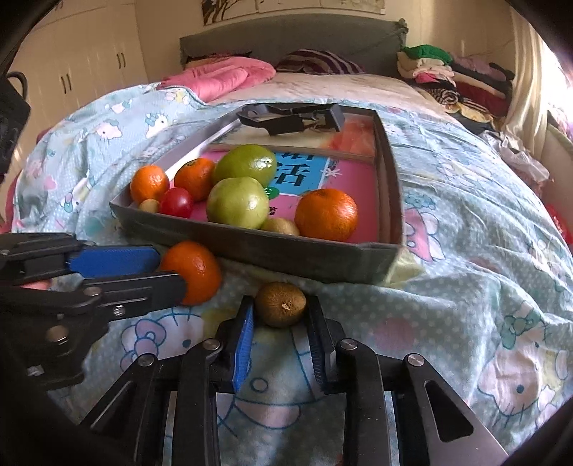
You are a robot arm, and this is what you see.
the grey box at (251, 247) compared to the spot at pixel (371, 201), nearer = grey box at (251, 247)
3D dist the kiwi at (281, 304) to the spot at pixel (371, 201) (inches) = 4.5
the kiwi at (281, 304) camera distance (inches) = 4.3
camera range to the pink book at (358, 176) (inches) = 7.6
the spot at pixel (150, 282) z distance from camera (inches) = 3.4
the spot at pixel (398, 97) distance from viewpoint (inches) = 22.4
